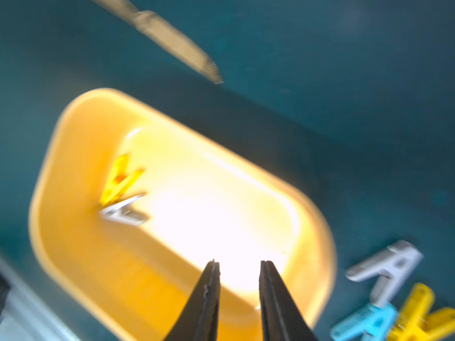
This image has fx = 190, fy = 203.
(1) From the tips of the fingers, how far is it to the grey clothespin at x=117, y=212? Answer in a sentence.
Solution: The grey clothespin at x=117, y=212 is 190 millimeters away.
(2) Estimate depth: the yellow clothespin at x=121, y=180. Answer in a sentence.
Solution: It's about 228 millimeters away.
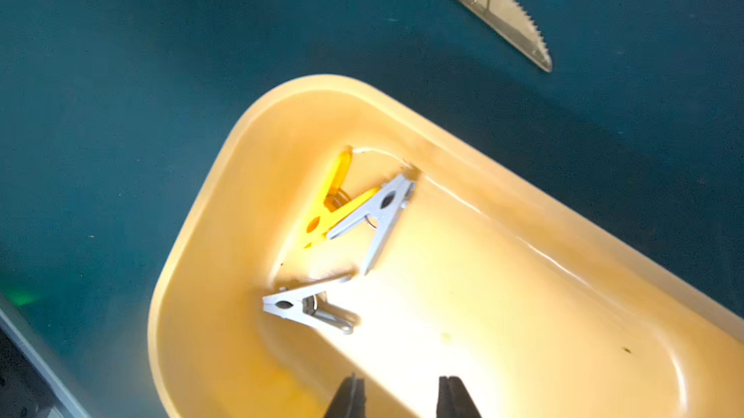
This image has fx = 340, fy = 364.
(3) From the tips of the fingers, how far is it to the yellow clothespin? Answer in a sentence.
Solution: The yellow clothespin is 120 millimeters away.
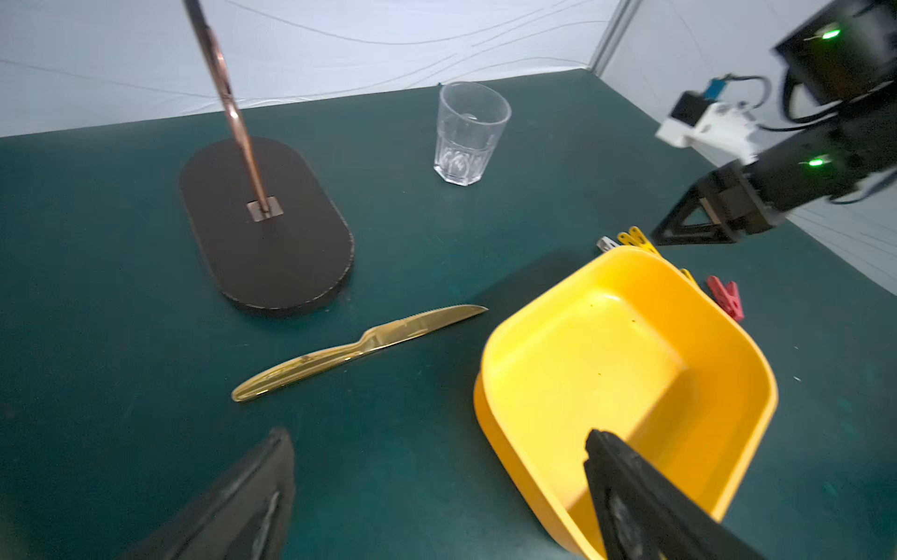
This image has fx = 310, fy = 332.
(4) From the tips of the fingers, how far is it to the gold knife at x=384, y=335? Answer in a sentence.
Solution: The gold knife is 183 millimeters away.
